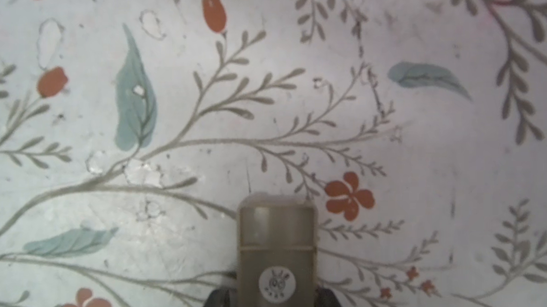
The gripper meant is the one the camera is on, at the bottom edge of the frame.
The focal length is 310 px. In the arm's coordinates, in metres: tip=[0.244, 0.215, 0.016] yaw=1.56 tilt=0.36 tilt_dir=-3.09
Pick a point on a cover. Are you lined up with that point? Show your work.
Cover: pixel (276, 282)
Where the gripper would land: (268, 306)
Offset right in the picture: about 0.002 m
Offset up in the picture: about 0.011 m
Picture right, in the arm's axes = (cos(yaw), sin(yaw)) = (cos(1.56), sin(1.56)) = (0.011, 1.000)
Picture up, in the arm's axes = (-sin(yaw), cos(yaw)) = (-1.000, 0.011)
Move = offset right * picture right + offset up * picture up = 0.002 * (0.011, 1.000) + 0.011 * (-1.000, 0.011) = (-0.011, 0.002) m
Goal = tip + move = (0.244, 0.215) + (-0.011, 0.002) = (0.233, 0.217) m
Distance to move = sqrt((-0.011)^2 + 0.002^2) = 0.011 m
Lined up (within 0.02 m)? 0.011 < 0.02, so yes
